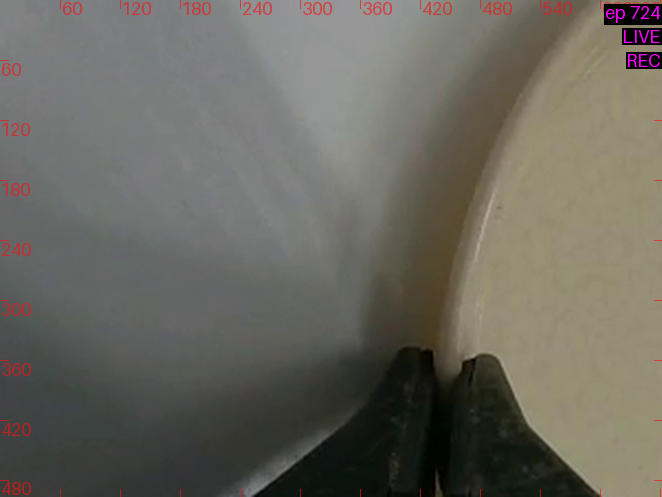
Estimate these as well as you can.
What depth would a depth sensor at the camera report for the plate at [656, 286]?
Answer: 7.1 inches
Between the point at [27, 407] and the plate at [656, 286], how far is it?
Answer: 5.0 inches
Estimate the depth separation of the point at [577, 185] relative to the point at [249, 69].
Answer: 1.4 inches
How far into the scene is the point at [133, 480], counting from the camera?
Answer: 4.9 inches
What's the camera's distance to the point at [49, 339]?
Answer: 4.6 inches
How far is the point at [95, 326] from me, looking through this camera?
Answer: 4.7 inches
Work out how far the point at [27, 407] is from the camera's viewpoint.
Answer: 4.5 inches
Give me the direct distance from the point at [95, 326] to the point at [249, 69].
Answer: 1.6 inches
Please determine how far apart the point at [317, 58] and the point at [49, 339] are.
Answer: 2.1 inches
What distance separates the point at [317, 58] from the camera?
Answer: 5.1 inches
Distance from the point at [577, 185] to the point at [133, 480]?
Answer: 3.7 inches
